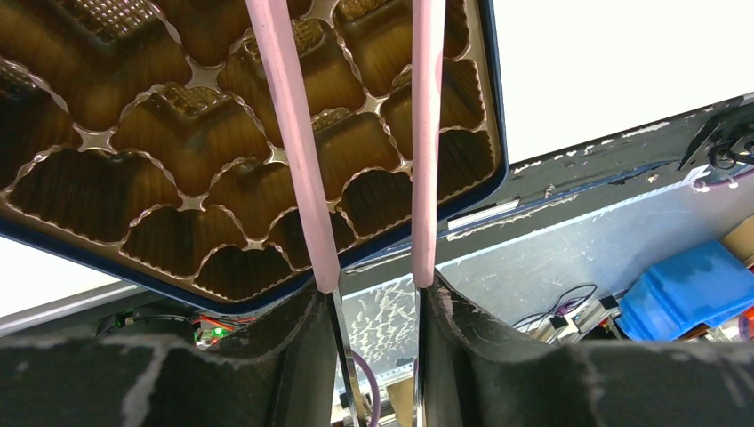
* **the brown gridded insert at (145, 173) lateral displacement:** Left by 108 millimeters
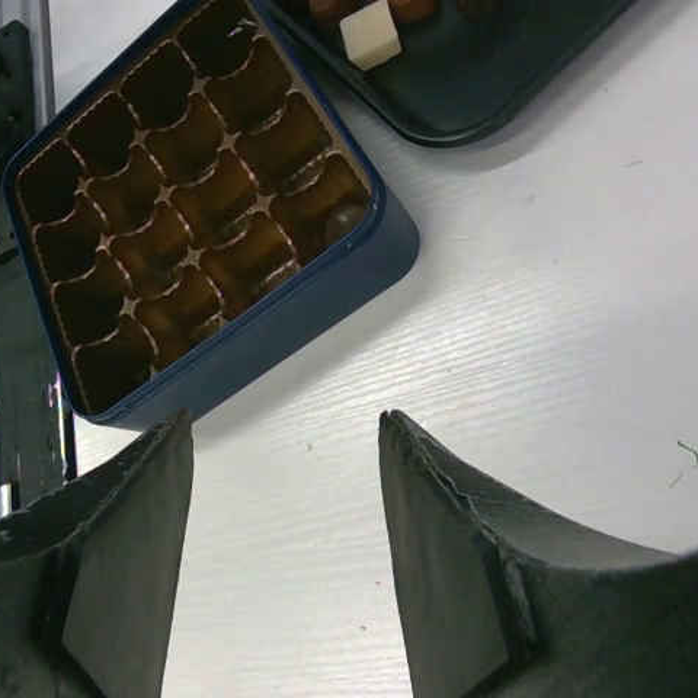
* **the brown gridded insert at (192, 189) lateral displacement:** Left by 49 millimeters
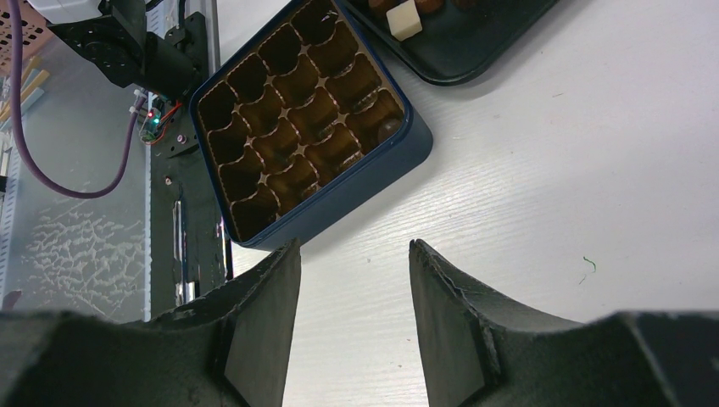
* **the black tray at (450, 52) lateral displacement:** Right by 82 millimeters
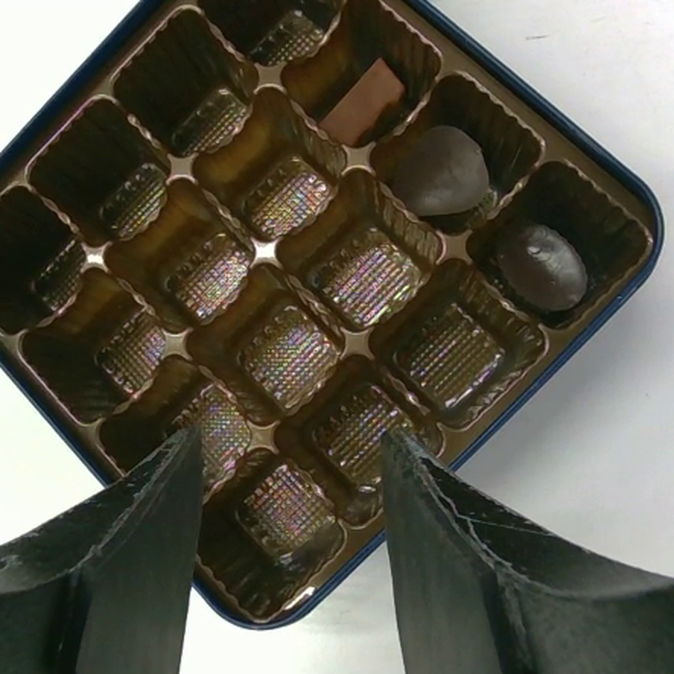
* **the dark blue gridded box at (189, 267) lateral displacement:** Left by 41 millimeters
